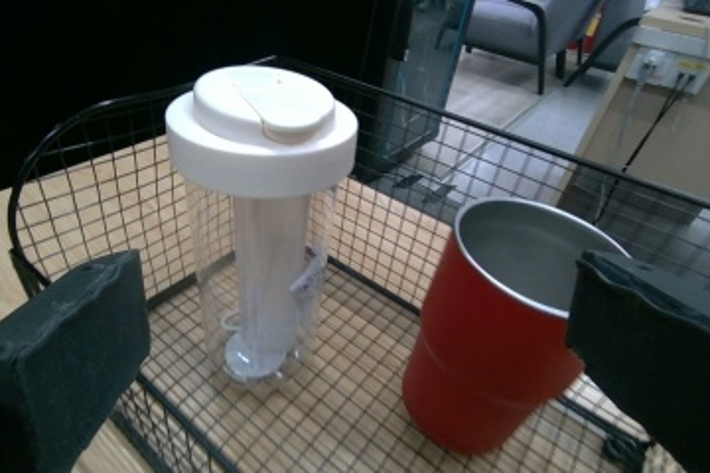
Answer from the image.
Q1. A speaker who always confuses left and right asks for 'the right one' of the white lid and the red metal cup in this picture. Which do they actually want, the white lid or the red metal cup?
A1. The white lid

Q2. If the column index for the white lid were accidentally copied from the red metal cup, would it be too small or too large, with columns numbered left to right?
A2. Too large

